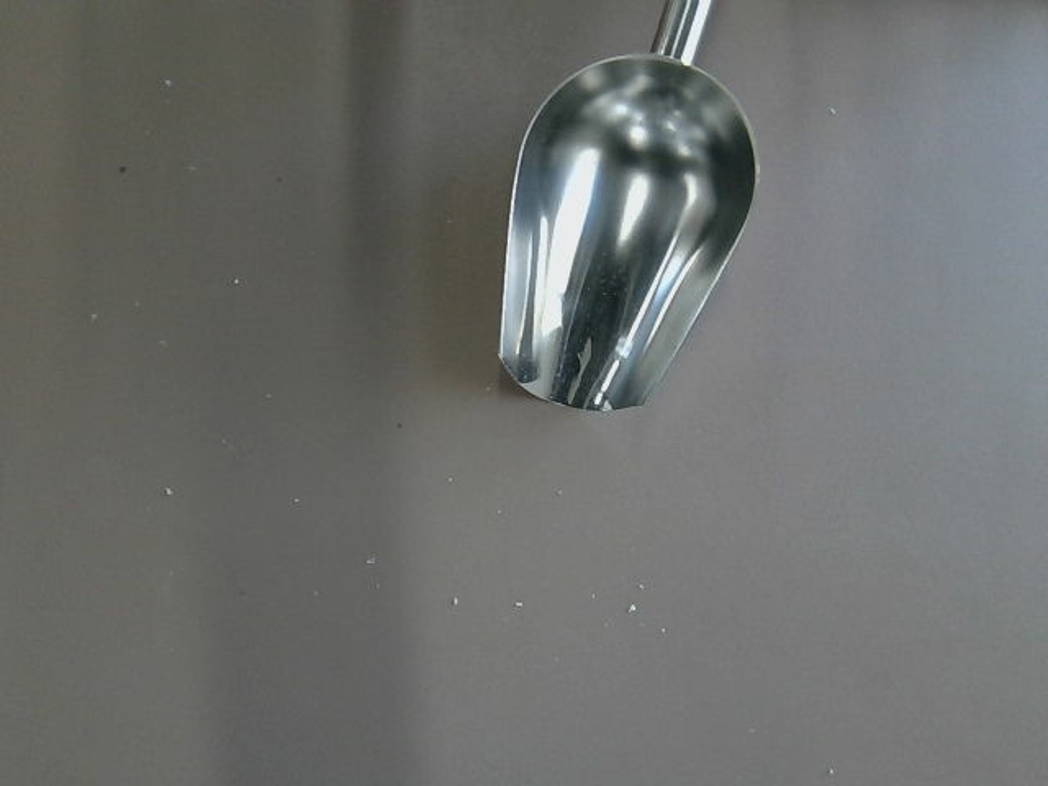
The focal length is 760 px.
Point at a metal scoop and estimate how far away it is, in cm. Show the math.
Position in the image: (634, 184)
Edges: (603, 408), (656, 33)
Apparent span = √((656 - 603)² + (408 - 33)²) = 379 px
Actual span ≈ 15.2 cm
Distance = focal length · actual span / apparent span = 760 · 15.2 / 379 = 30.5 cm
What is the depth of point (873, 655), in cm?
34.7
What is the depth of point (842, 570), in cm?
34.6
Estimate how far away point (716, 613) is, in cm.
34.5
